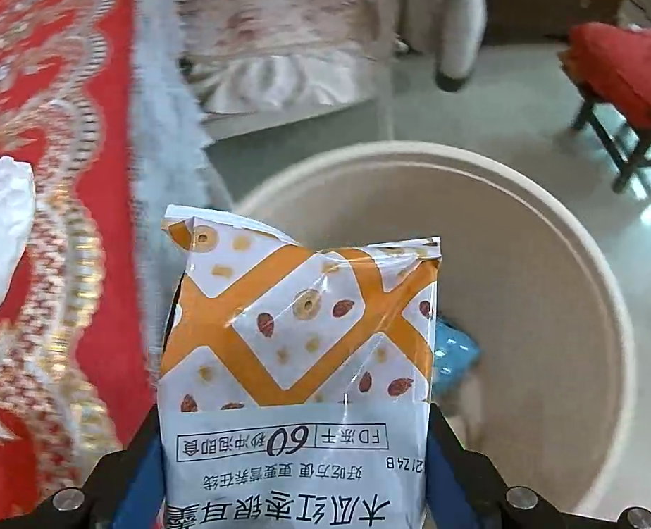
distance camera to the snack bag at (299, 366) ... 10.2 cm
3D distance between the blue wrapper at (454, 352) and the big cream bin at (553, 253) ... 19.3 cm
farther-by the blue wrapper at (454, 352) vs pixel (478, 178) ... 15.8 cm
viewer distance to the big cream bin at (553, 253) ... 25.1 cm
